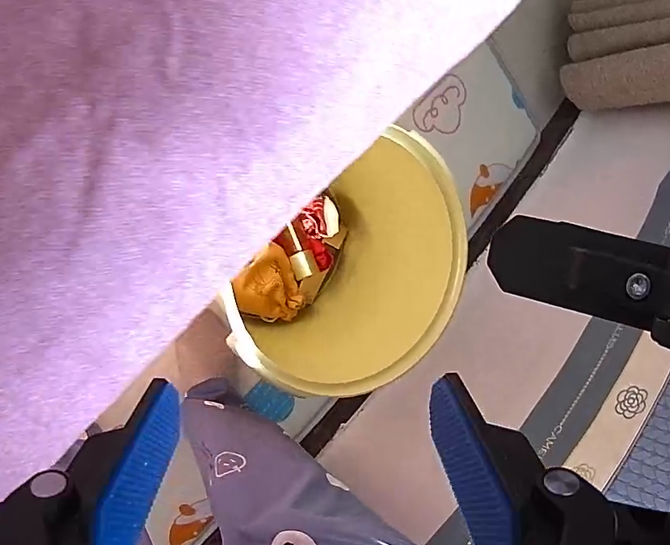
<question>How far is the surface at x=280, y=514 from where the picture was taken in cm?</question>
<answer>Approximately 42.3 centimetres.</answer>
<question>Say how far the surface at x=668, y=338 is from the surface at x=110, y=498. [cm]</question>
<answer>Approximately 10.8 centimetres.</answer>
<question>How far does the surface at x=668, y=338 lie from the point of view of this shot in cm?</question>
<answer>Approximately 8.1 centimetres.</answer>
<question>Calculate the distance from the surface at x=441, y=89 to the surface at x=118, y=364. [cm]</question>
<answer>Approximately 79.9 centimetres.</answer>
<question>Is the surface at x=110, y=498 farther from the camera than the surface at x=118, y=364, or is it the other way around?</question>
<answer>The surface at x=118, y=364.</answer>
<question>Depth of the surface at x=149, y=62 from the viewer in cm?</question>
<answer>Approximately 14.3 centimetres.</answer>
